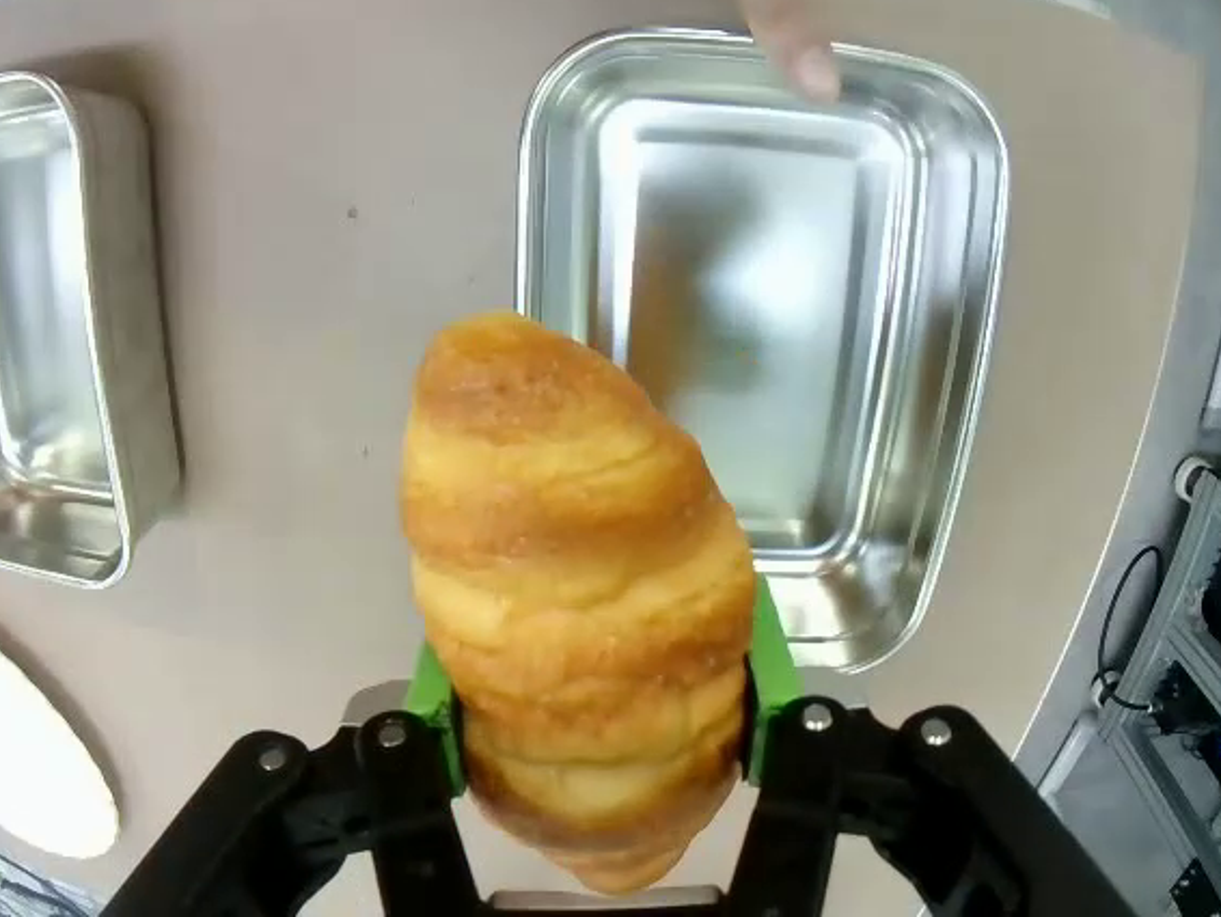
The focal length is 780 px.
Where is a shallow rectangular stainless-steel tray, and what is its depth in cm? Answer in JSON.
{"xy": [782, 257], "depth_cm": 23.9}
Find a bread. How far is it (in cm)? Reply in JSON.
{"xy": [585, 570], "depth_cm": 10.8}
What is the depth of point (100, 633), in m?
0.330
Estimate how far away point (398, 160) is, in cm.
23.9
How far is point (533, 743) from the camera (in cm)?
10.9
